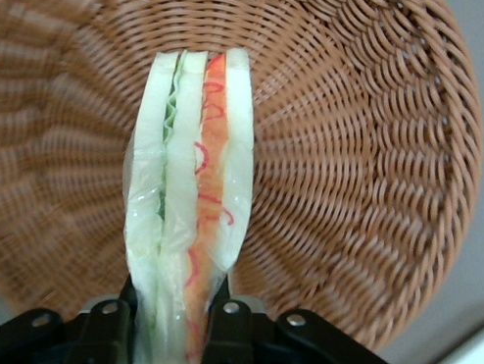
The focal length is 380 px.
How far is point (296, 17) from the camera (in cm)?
22.4
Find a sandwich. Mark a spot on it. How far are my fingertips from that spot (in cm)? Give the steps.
Where the fingertips would meet: at (182, 279), depth ≈ 16.3 cm
Sandwich: at (189, 212), depth ≈ 14.1 cm
Forward = object depth − fingertip depth = 14.1 − 16.3 = -2.2 cm
Right of the fingertips ≈ 0.4 cm
Down from the fingertips ≈ -3.2 cm
Straight-line distance = √(forward² + right² + down²) = √((-2.2)² + 0.4² + (-3.2)²) = 3.9 cm
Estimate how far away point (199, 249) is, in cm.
13.7
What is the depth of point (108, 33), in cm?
23.5
